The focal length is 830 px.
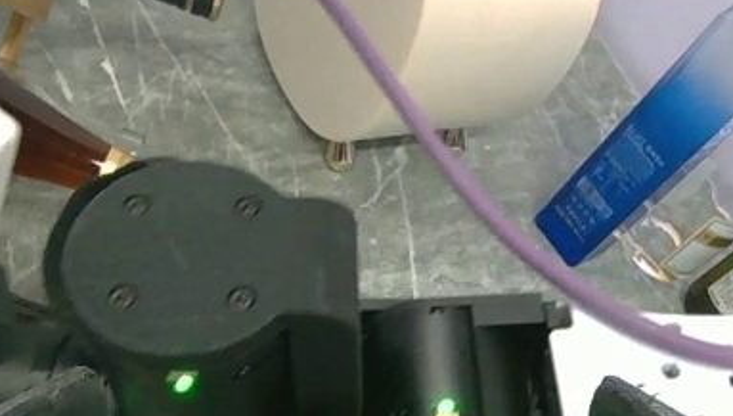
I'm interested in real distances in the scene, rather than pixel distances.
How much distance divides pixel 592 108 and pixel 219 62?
0.421 m

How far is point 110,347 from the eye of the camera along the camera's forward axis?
0.181 metres

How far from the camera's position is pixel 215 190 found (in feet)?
0.680

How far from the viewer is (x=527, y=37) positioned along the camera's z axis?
0.608 meters

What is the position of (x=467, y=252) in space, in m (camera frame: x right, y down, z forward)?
(0.087, 0.038, 0.706)

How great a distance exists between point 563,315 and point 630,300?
0.523 m

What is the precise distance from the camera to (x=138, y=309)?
7.26 inches

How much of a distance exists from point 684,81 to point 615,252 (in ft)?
0.693

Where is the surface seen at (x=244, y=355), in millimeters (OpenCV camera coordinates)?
(-28, 34, 186)

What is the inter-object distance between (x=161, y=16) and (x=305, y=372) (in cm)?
58.9

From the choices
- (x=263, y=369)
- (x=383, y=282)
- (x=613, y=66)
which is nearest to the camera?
(x=263, y=369)

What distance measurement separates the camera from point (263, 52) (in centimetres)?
75.6

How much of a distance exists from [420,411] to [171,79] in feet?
1.671

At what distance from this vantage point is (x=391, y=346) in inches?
10.25

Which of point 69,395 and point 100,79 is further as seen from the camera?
point 100,79

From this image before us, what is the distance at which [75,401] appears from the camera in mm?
129

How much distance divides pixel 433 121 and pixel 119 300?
48.9 centimetres

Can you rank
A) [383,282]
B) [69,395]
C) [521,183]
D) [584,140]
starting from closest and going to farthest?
[69,395] < [383,282] < [521,183] < [584,140]

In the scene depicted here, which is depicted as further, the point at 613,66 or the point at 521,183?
the point at 613,66

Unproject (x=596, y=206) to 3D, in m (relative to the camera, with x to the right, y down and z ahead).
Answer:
(0.197, -0.001, 0.709)

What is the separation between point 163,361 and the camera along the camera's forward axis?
0.180 meters

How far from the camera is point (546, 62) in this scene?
2.099 feet

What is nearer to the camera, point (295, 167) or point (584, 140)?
point (295, 167)
